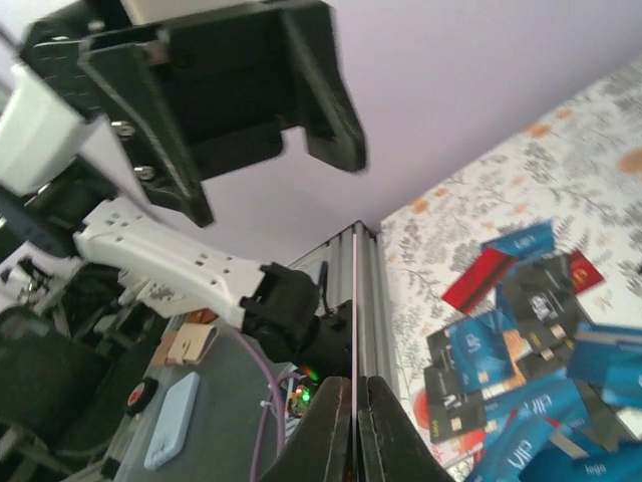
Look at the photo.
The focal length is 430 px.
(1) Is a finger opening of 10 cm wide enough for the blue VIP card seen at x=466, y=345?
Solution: Yes.
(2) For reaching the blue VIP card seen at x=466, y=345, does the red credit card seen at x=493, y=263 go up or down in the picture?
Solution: Down.
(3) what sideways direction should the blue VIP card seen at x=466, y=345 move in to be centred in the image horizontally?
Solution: Left.
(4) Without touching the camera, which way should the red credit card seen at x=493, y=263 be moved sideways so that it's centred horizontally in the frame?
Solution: Left.
